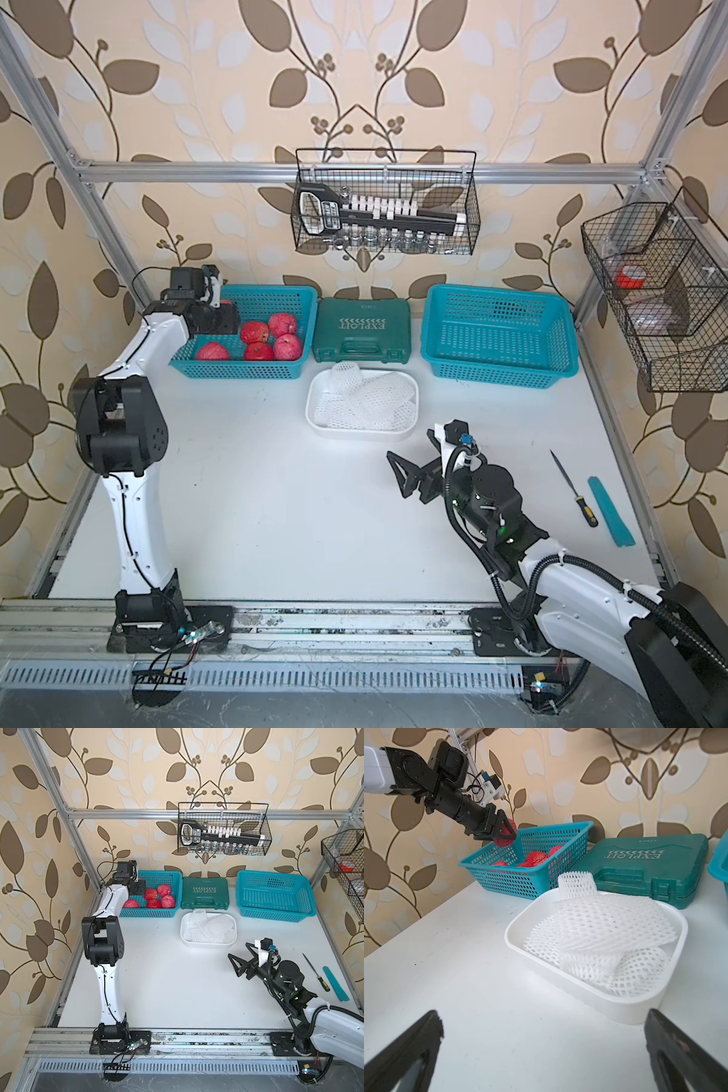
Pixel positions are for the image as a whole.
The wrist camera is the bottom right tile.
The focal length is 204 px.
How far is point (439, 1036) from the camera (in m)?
0.10
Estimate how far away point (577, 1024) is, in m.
0.25
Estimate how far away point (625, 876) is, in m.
0.41
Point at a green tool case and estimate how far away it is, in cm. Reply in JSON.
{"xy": [650, 866], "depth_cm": 38.4}
